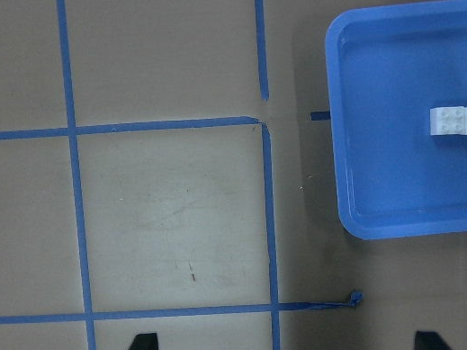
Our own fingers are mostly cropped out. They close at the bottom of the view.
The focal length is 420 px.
Question: right of the claw: the white block? Return a boolean.
Answer: true

Question: would 800 millimetres of forward travel leave the gripper short of the white block
Return a boolean.
Answer: false

Question: Where does the white block lie vertically with respect to the gripper's line of approach, according to the wrist camera?
Answer: up: 101 millimetres

